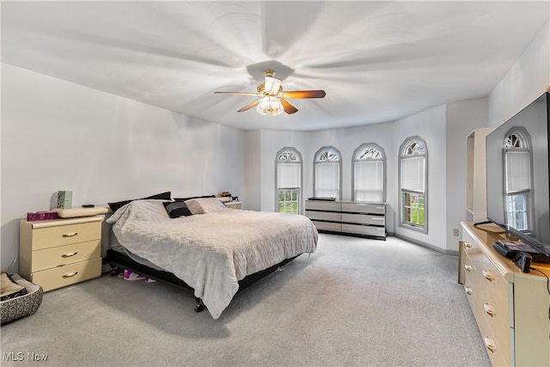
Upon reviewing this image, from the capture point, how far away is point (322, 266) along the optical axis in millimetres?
3594

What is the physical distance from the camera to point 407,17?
6.13 feet

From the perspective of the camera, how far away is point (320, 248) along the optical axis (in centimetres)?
450

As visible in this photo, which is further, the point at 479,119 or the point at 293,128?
the point at 293,128

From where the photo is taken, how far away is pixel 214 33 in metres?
2.09

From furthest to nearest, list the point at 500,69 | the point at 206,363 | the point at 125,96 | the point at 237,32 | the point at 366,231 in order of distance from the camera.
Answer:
the point at 366,231 → the point at 125,96 → the point at 500,69 → the point at 237,32 → the point at 206,363

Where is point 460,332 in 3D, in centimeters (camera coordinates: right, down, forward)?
(154, 124, 201)

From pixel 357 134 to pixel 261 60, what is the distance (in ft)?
12.8

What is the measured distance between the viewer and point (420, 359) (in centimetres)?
171

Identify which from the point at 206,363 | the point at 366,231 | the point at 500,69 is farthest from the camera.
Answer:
the point at 366,231

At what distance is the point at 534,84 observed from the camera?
2244 mm

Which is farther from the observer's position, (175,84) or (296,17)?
(175,84)

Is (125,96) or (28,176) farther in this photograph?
(125,96)

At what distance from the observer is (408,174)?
16.4 feet

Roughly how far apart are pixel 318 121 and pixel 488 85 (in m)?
2.80

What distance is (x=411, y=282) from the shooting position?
2994 millimetres

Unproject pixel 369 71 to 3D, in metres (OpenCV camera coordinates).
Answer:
(1.11, -1.31, 2.82)

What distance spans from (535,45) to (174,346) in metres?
3.98

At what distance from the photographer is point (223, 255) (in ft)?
7.04

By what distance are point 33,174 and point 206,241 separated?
2384 mm

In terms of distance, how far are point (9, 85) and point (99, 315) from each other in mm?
2718

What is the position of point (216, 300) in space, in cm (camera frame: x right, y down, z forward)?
(-51, 101, 209)

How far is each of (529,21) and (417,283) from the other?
8.98 ft
